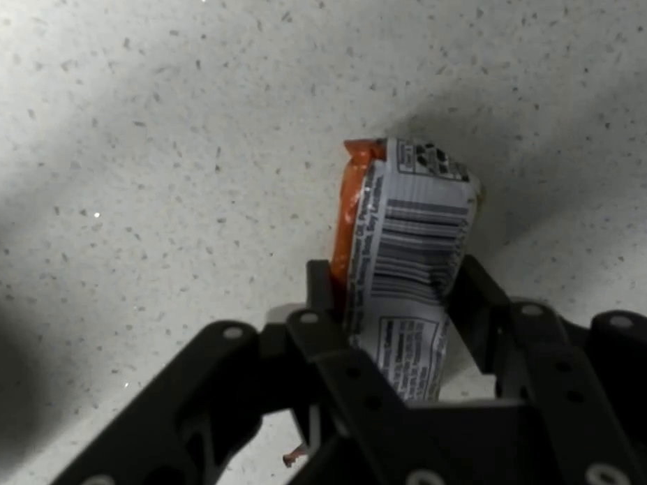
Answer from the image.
The distance from the camera to the point at [641, 196] exceeds that to the candy bar @ [409, 257] by 70 mm.
The camera's distance to the point at [31, 342] comes out to 198 mm.
The straight-line distance between the candy bar @ [409, 257] and the point at [641, 196] is 131 mm.
